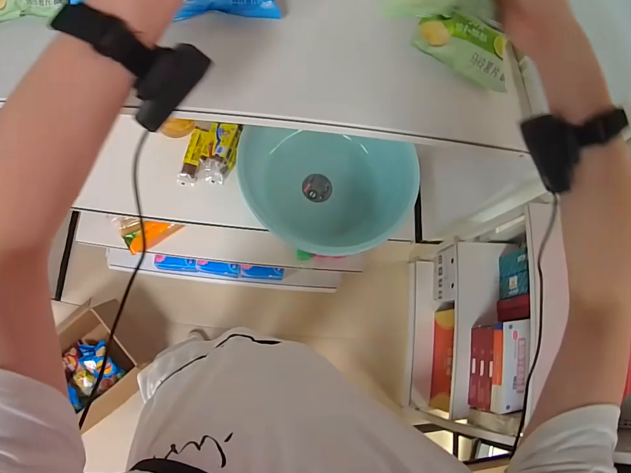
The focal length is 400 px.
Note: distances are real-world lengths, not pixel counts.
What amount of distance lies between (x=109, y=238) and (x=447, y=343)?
1.23m

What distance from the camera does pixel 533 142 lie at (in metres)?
0.31

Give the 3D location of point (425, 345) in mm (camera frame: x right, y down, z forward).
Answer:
(445, 442, 1529)

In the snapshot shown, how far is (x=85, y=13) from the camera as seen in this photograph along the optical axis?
20.1 cm

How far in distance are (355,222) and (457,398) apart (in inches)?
29.92

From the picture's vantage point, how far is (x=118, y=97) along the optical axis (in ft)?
0.77

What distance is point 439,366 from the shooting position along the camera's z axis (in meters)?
1.46

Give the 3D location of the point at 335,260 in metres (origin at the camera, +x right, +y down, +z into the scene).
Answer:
(0.058, 0.071, 1.176)

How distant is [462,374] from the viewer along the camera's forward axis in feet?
3.87

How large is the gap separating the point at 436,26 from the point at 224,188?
511mm

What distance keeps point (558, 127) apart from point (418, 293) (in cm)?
133.9

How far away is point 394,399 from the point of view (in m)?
1.54

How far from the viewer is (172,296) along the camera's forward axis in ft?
4.86

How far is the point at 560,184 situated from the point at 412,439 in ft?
0.83

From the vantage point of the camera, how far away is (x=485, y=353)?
111.8cm

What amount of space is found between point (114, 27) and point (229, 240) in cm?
95.9

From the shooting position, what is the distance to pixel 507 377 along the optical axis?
3.248 feet

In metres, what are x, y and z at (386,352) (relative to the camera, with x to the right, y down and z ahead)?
(0.283, 0.460, 1.520)
